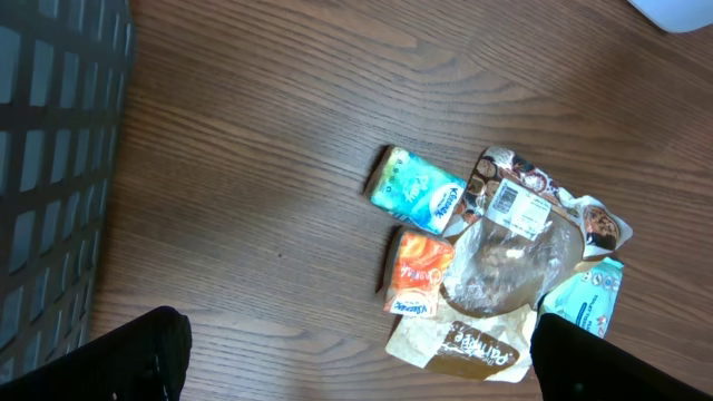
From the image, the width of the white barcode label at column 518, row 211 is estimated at 5.1 centimetres.
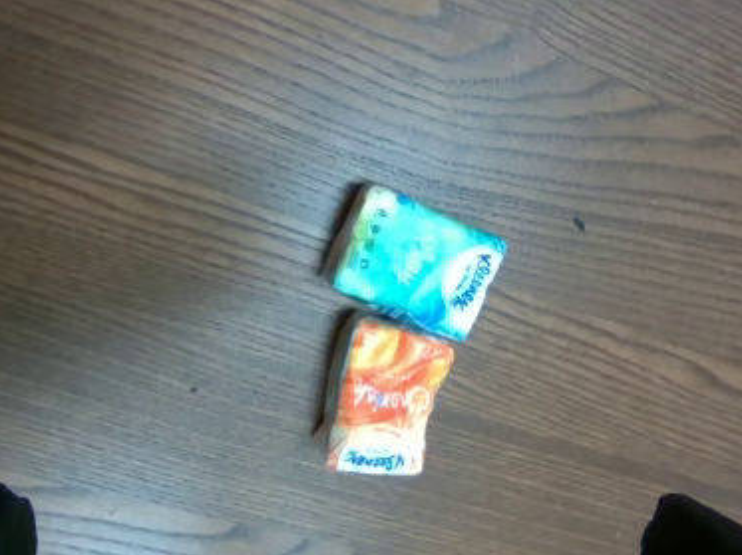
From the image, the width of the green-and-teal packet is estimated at 5.3 centimetres.
